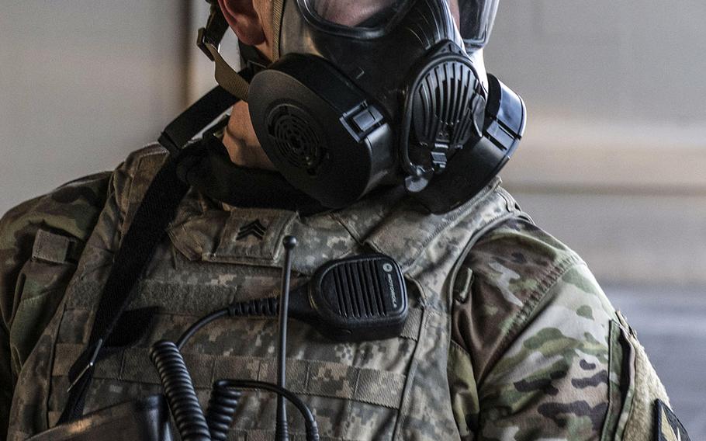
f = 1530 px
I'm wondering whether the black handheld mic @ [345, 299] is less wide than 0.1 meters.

Yes

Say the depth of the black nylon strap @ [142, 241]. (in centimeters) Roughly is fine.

~119 centimeters

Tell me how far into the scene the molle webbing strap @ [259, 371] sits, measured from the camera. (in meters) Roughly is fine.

~1.11 meters

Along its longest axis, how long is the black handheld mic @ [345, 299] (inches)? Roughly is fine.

~5 inches

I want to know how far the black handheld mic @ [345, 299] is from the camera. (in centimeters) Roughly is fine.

~109 centimeters

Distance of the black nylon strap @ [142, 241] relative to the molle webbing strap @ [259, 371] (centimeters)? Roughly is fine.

~16 centimeters

